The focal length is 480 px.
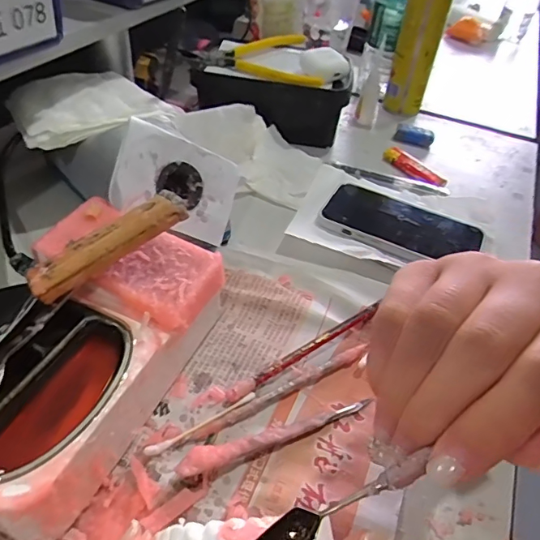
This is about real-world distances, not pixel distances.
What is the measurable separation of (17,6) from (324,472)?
0.377 meters

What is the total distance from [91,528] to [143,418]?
0.062 metres

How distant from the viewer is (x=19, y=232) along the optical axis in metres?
0.430

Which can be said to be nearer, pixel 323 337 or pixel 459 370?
pixel 459 370

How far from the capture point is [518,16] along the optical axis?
0.764 m

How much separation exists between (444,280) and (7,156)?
1.584 ft

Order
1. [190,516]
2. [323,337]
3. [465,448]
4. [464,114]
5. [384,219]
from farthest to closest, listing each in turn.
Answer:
1. [464,114]
2. [384,219]
3. [323,337]
4. [190,516]
5. [465,448]

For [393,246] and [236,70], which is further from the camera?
[236,70]

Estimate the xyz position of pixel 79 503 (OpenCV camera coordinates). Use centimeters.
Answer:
(-10.1, 12.4, 25.4)

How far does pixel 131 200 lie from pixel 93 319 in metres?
0.102

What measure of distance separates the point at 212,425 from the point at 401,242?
0.243 metres

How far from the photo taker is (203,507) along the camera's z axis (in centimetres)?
26.8

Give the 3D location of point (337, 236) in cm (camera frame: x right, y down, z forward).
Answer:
(6.3, -3.1, 44.6)

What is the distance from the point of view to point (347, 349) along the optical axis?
350mm

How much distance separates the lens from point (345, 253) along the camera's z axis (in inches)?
16.72

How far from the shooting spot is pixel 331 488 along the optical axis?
0.283 meters

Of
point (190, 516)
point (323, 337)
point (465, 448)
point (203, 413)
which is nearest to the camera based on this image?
point (465, 448)

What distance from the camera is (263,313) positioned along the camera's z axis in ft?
1.244

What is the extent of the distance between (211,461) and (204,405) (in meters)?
0.046

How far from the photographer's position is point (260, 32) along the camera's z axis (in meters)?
0.680

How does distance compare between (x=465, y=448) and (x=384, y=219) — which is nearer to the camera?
(x=465, y=448)

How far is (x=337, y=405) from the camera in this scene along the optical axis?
328 mm

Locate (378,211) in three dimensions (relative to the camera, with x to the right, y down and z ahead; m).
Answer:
(0.106, -0.058, 0.471)
